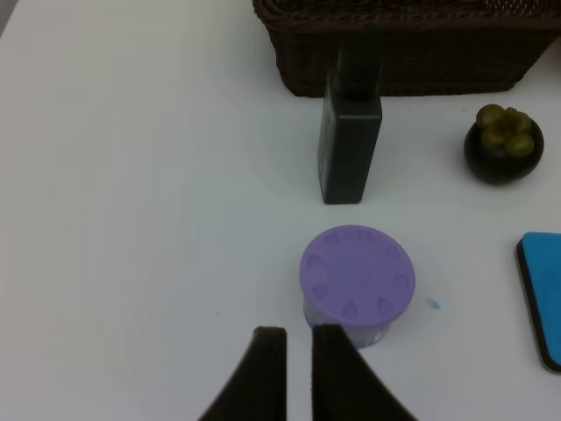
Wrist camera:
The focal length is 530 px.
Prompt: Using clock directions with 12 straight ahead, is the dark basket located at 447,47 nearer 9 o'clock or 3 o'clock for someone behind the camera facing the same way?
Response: 3 o'clock

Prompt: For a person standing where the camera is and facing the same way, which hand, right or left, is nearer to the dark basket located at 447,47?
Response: right

